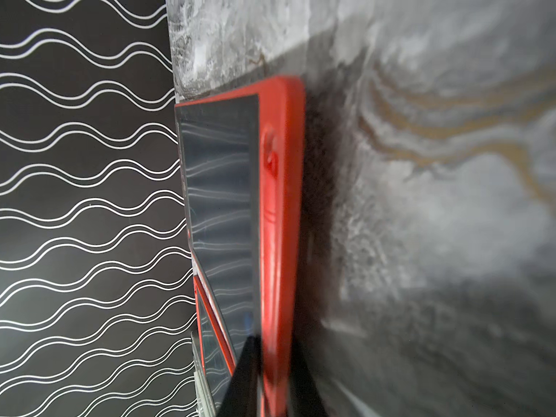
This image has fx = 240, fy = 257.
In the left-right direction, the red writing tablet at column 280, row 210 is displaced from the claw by 1 millimeter right.
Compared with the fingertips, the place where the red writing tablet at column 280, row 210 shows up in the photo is higher.
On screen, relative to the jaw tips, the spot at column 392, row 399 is lower.
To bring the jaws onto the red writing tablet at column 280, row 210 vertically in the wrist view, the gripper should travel 61 millimeters up.
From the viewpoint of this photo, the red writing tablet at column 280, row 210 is 63 millimeters away.
